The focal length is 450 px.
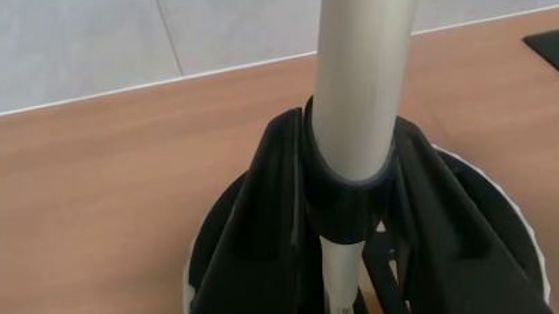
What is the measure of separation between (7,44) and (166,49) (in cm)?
20.6

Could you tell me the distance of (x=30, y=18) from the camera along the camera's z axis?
584 mm

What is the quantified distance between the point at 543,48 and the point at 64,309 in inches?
25.93

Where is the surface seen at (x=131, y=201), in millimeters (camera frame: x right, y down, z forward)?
(-153, 46, 465)

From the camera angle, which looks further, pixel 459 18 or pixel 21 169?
pixel 459 18

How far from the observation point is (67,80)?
64.9cm

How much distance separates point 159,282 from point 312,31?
414 mm

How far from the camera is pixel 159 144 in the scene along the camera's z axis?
0.525m

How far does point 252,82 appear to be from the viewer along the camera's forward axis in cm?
60.0

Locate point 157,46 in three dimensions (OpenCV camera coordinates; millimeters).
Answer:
(-174, -158, 635)

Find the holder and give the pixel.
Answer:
[518, 254]

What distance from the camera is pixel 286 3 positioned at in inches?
24.09

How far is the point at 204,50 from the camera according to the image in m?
0.648

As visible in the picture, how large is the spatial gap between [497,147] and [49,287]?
46.7 centimetres

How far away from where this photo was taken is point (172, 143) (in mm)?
525

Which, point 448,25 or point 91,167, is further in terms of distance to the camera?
point 448,25

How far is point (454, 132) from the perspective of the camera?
490 millimetres
